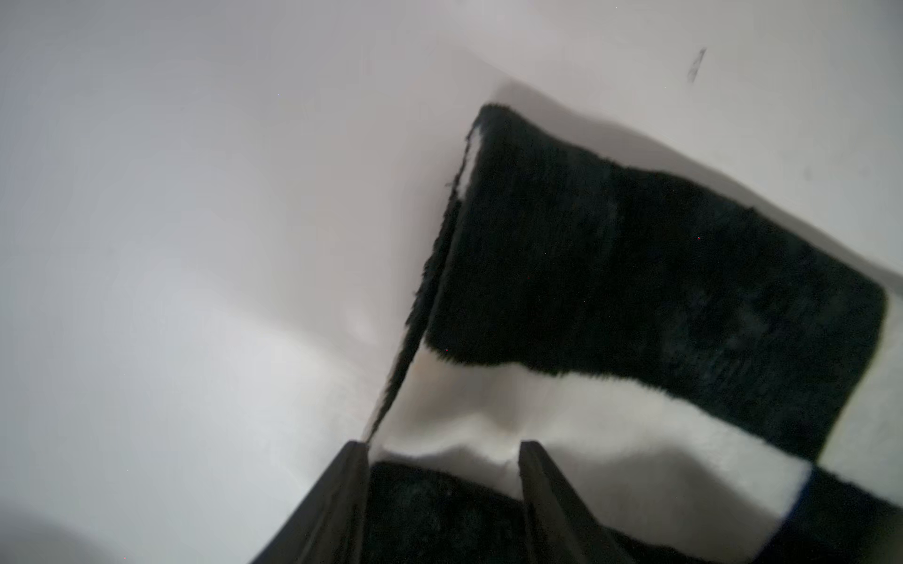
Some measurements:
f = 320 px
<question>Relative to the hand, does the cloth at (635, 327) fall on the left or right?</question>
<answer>right</answer>
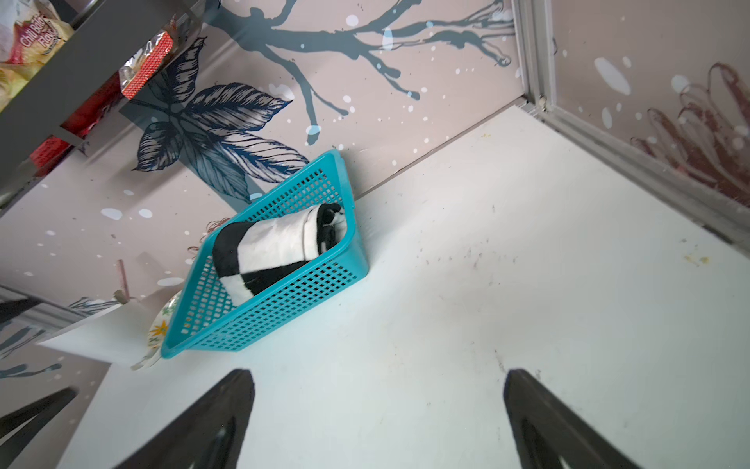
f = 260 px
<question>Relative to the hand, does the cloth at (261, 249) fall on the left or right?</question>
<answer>left</answer>
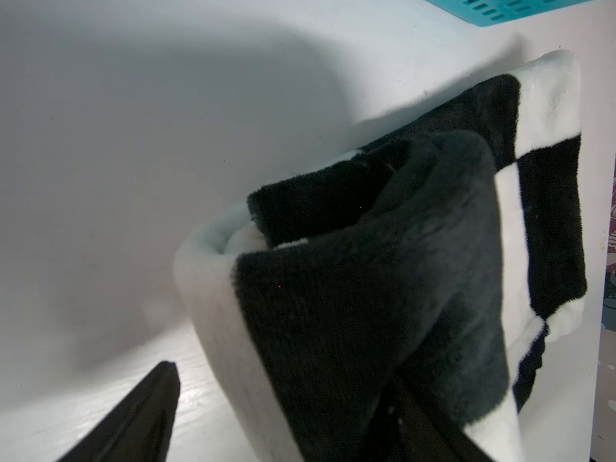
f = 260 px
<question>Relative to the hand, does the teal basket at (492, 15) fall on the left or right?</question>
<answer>right</answer>
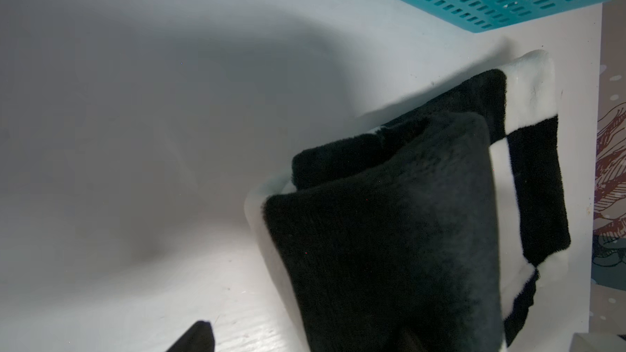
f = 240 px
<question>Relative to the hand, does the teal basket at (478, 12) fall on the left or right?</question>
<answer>right</answer>
